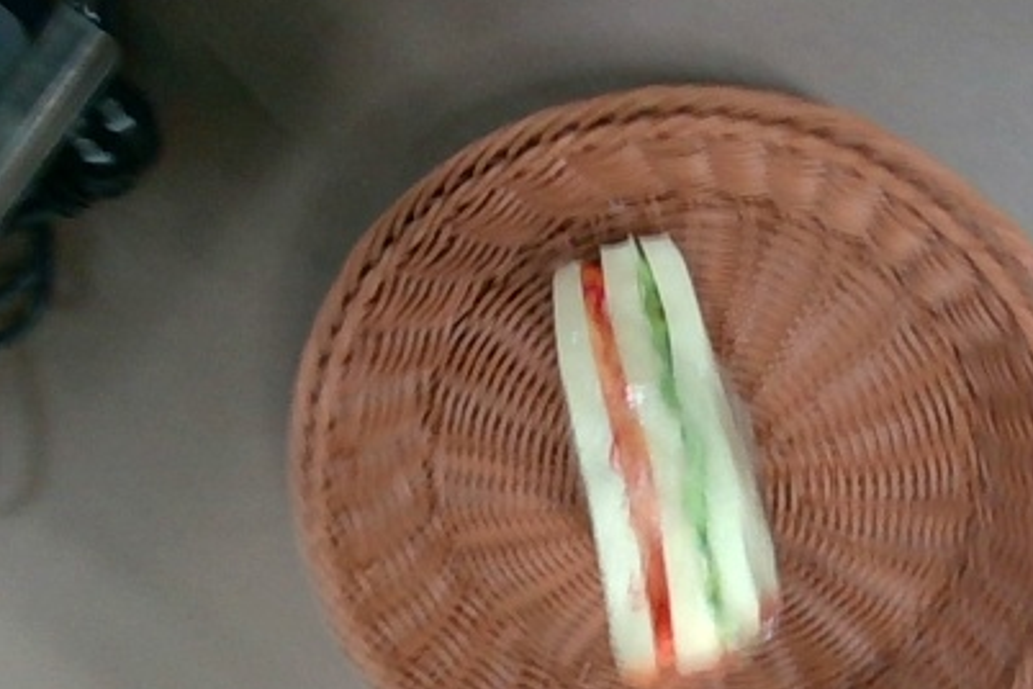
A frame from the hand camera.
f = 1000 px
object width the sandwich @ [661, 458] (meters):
0.055
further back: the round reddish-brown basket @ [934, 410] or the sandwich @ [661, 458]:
round reddish-brown basket
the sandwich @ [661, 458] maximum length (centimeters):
14.9
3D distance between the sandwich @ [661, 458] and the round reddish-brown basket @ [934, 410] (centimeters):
11.6
